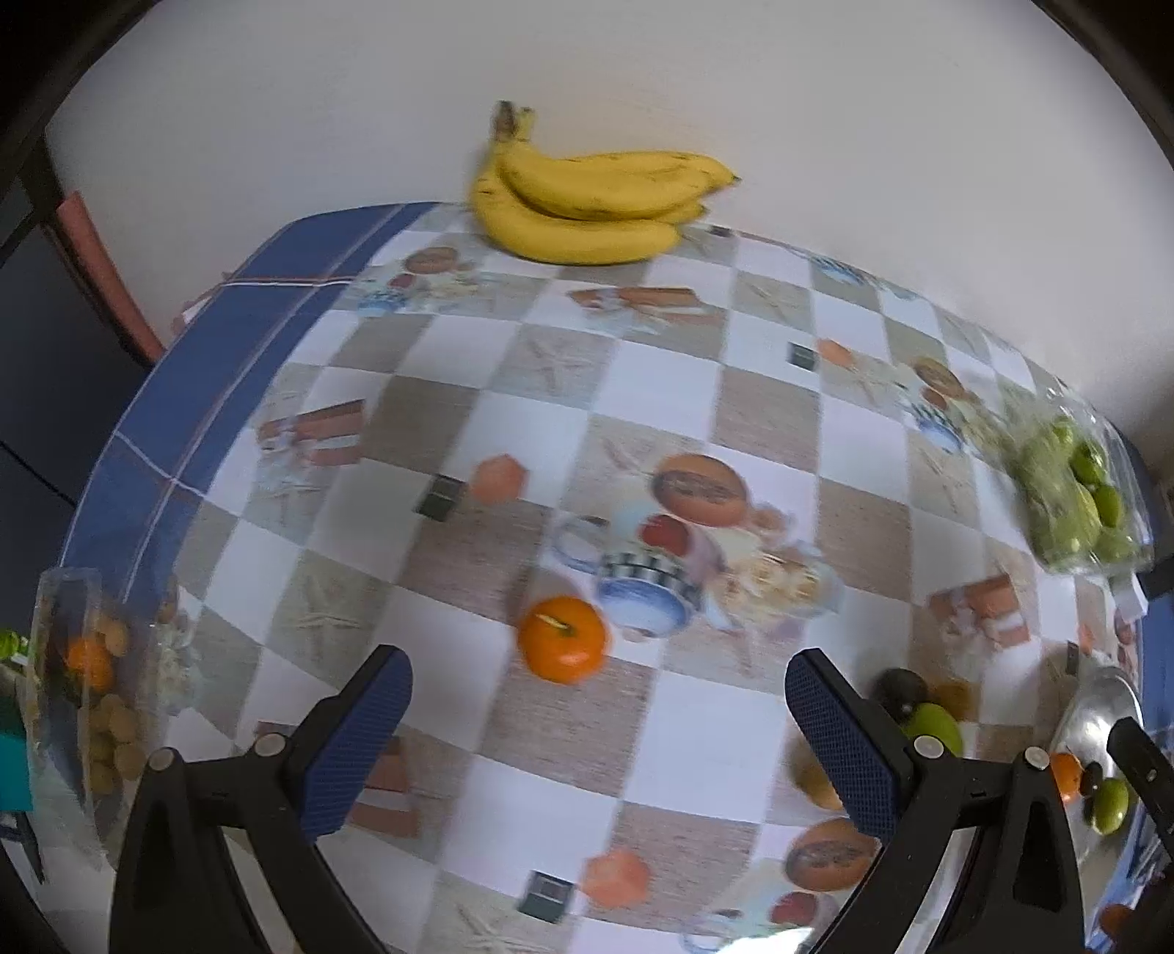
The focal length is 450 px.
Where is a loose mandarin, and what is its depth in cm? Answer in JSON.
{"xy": [563, 639], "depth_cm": 17.2}
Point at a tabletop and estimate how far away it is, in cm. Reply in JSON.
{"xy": [661, 382], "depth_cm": 26.0}
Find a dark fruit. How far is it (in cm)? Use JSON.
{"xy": [903, 687], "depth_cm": 16.5}
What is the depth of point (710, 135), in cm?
27.6
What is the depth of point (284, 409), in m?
0.26
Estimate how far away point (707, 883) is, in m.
0.15
